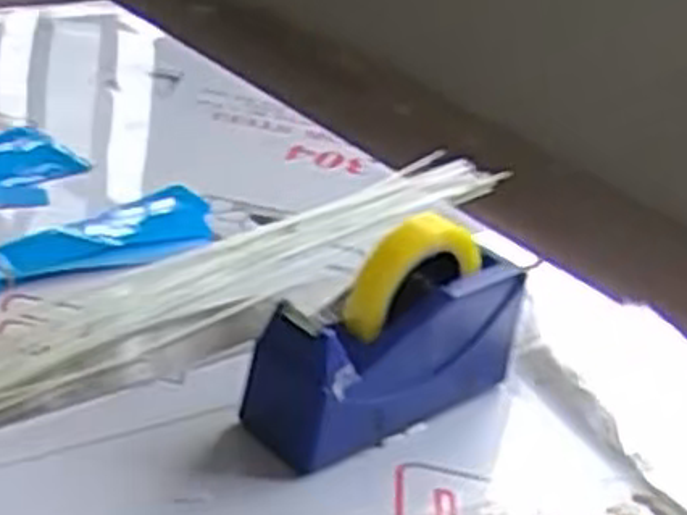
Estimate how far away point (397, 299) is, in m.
0.68
